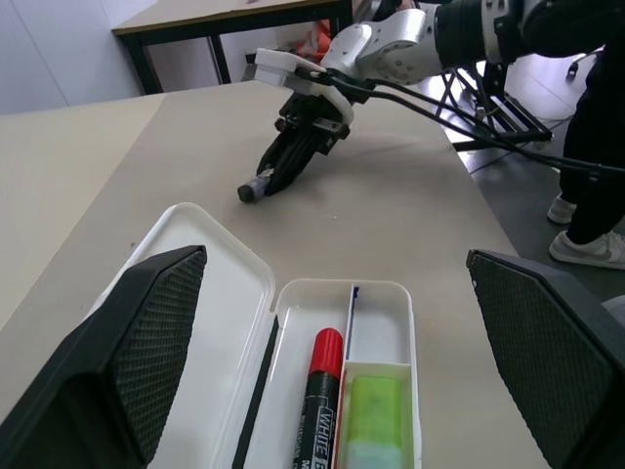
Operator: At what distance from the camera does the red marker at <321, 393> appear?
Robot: 20 centimetres from the camera.
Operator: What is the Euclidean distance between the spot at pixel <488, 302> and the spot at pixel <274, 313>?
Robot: They're about 18 centimetres apart.
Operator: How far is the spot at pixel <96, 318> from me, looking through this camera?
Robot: It's 6 centimetres away.
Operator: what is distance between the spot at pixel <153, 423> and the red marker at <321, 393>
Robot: approx 14 centimetres
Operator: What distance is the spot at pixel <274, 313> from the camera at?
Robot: Maybe 25 centimetres.
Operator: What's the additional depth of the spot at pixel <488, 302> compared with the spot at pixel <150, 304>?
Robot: About 2 centimetres.
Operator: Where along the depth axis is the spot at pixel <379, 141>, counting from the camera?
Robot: Looks like 43 centimetres.
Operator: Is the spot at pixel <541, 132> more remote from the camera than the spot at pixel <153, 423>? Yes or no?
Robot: Yes.
